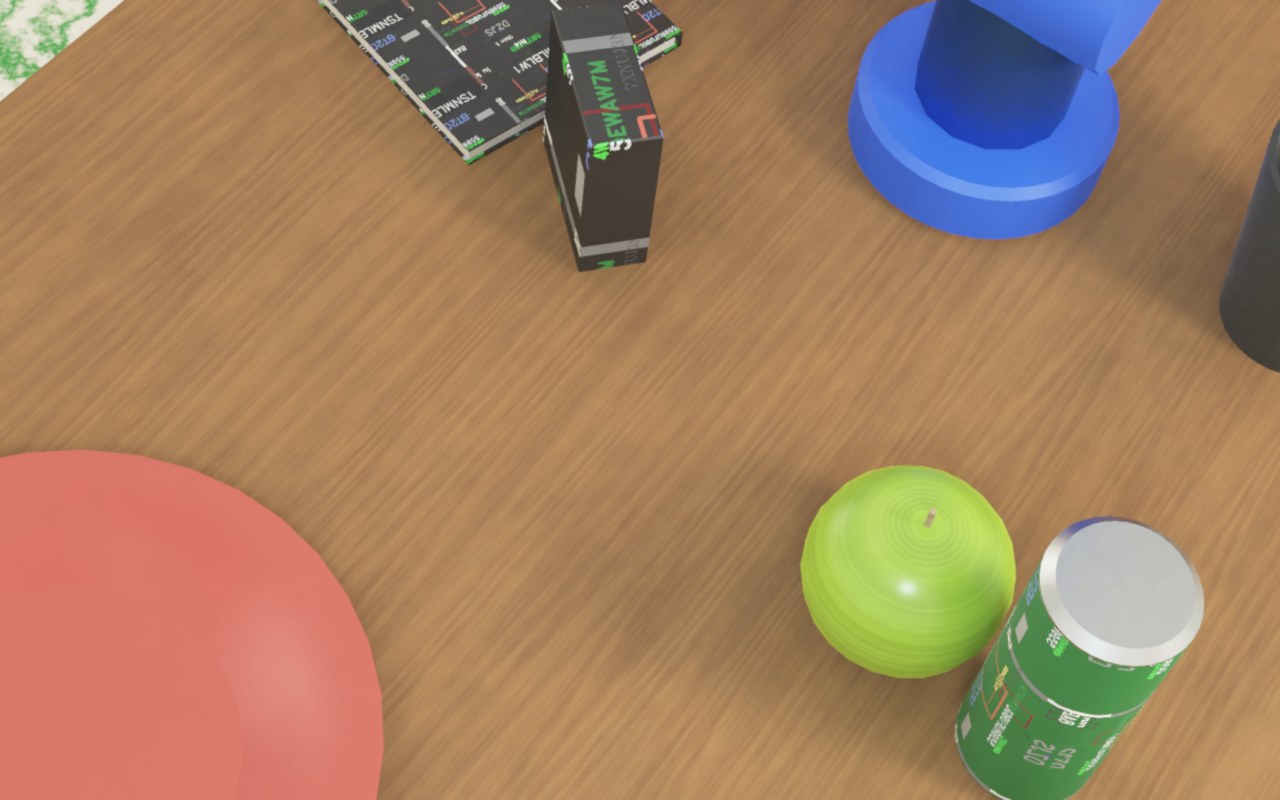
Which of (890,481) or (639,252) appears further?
(639,252)

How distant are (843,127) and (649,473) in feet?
0.667

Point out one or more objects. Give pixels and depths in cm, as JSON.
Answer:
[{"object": "can", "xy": [1078, 658], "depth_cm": 62.6}]

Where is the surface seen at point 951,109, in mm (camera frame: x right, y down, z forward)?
(132, -123, 840)

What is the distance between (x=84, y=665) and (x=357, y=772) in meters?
0.112

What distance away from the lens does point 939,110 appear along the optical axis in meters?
0.847

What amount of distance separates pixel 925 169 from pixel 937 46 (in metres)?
0.051

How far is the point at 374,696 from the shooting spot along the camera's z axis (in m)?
0.713

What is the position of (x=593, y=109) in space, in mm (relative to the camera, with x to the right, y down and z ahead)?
(-18, -114, 778)

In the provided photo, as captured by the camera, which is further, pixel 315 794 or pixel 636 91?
pixel 636 91

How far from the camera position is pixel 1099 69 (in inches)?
30.52

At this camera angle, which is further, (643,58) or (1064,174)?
(643,58)

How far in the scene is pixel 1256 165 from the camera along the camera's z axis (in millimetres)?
902

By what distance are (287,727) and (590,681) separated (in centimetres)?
11.2

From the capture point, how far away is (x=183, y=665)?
72.8 centimetres

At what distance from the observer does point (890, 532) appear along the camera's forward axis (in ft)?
2.313

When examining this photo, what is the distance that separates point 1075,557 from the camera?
0.633m

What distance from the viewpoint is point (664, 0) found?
36.46 inches
